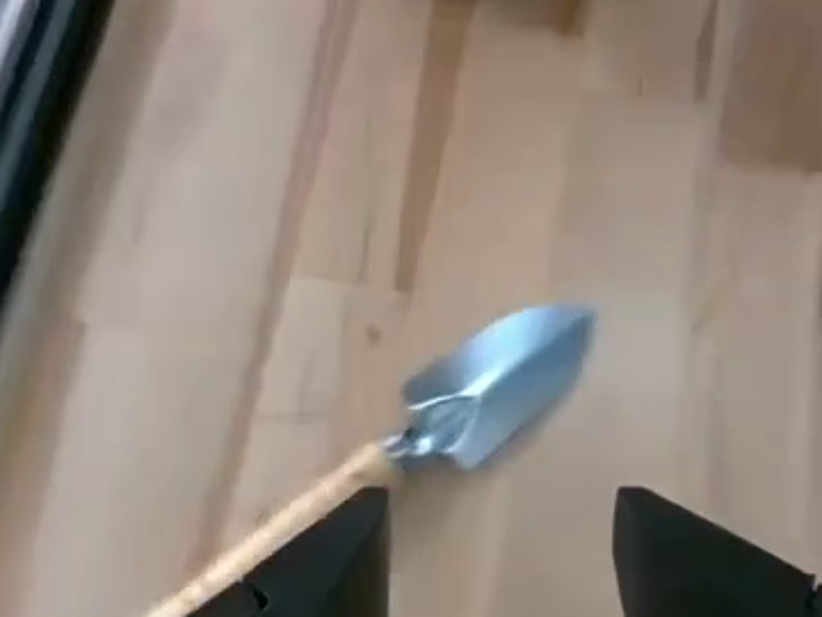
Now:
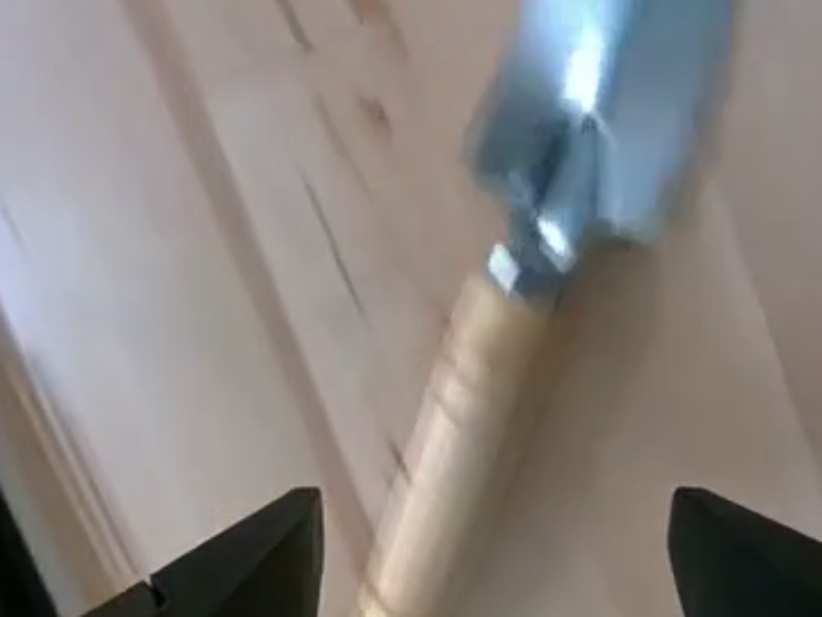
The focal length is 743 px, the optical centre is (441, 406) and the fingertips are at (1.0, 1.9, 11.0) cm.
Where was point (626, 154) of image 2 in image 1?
[480, 427]
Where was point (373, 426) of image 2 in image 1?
[261, 491]
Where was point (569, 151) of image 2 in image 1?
[455, 409]
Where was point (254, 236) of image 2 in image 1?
[268, 355]
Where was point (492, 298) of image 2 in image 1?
[376, 457]
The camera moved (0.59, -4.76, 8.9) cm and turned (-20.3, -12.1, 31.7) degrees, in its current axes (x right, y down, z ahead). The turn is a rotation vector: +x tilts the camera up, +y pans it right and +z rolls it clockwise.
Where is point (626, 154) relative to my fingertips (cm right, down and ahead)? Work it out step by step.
In image 1: (480, 427)
Lens distortion: small
With the camera's turn undone = (480, 427) rotated by (20.3, 12.1, -31.7) degrees = (571, 92)
Disparity in y = 92 - 154 = -62 px
Pixels from centre = 92 - 406 = -314 px
Depth = (focal length * move down - pixels from centre * move ahead) / disparity = (743 * (-4.76) - (-314) * 8.9) / (-62) = (-3536.68 - (-2794.6)) / (-62) = -742.08 / (-62) = 12.0 cm
Right of the camera = (x - centre x) * depth / focal length = (626 - 441) * 12.0 / 743 = 3.0 cm
Down from the camera = (y - centre y) * depth / focal length = (154 - 406) * 12.0 / 743 = -4.1 cm
From the fingertips = (right, down, depth) - fingertips = (3.0, -4.1, 12.0) - (1.0, 1.9, 11.0) = (2.0, -6.0, 1.0) cm
Between the fingers? no
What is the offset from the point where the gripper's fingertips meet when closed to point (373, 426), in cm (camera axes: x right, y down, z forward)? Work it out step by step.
In image 1: (261, 491)
Lens distortion: small
With the camera's turn undone = (261, 491) rotated by (20.3, 12.1, -31.7) degrees = (413, 277)
Disparity in y = 277 - 426 = -149 px
Pixels from centre = 277 - 406 = -129 px
Depth = (focal length * move down - pixels from centre * move ahead) / disparity = (743 * (-4.76) - (-129) * 8.9) / (-149) = (-3536.68 - (-1148.1)) / (-149) = -2388.58 / (-149) = 16.0 cm
Right of the camera = (x - centre x) * depth / focal length = (373 - 441) * 16.0 / 743 = -1.5 cm
Down from the camera = (y - centre y) * depth / focal length = (426 - 406) * 16.0 / 743 = 0.4 cm
From the fingertips = (right, down, depth) - fingertips = (-1.5, 0.4, 16.0) - (1.0, 1.9, 11.0) = (-2.5, -1.5, 5.0) cm
Between the fingers? no
